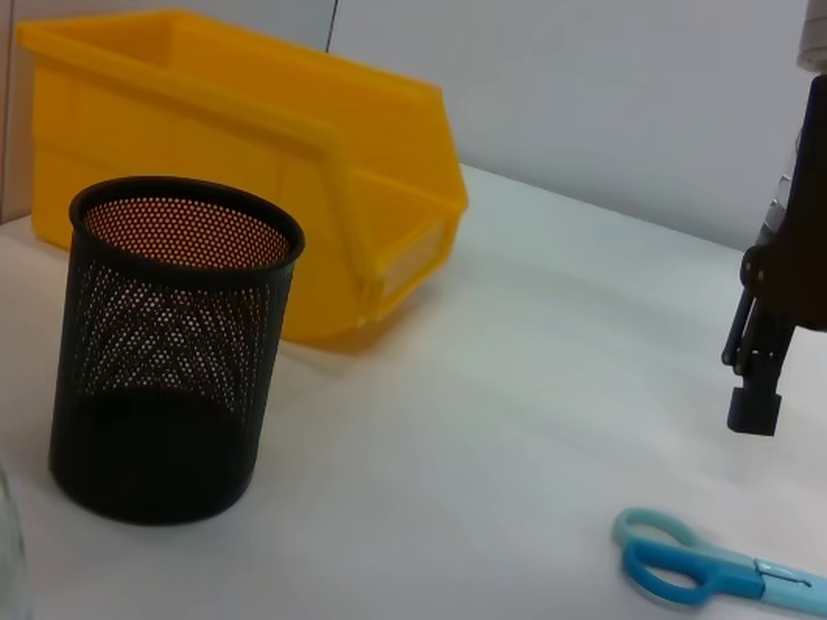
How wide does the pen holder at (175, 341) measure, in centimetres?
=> About 7.4 centimetres, judging by the image.
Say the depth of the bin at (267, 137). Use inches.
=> Its depth is about 17.0 inches.
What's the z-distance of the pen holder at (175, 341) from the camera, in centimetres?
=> 31.4 centimetres.
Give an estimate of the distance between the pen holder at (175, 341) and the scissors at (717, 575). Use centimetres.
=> It comes to 22.5 centimetres.
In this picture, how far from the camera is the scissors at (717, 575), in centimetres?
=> It's about 36.4 centimetres away.
